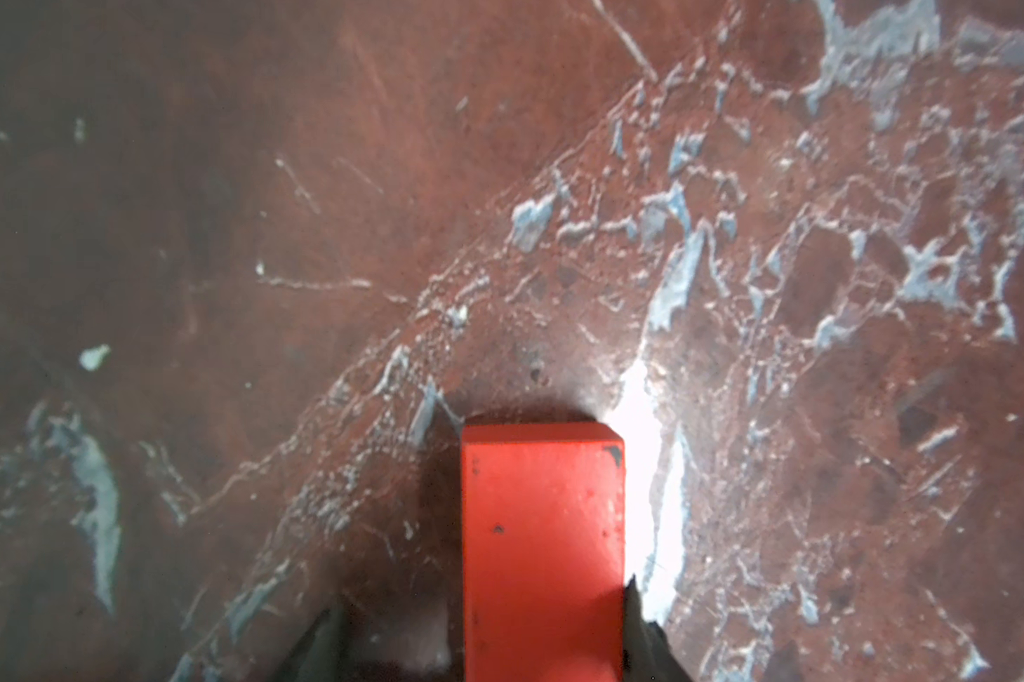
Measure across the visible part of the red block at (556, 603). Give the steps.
Real size ~ 2.8 cm
Opposite edges: (464, 603), (622, 603)
Size in pixels = 622 - 464 = 158 px
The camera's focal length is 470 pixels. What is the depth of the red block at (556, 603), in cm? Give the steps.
Distance from the camera = focal length * real size / size in pixels = 470 * 2.8 / 158 = 8.3 cm
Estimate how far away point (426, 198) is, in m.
0.09
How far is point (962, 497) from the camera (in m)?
0.11
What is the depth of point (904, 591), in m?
0.11
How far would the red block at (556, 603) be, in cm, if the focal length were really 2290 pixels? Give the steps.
Distance from the camera = focal length * real size / size in pixels = 2290 * 2.8 / 158 = 40.6 cm
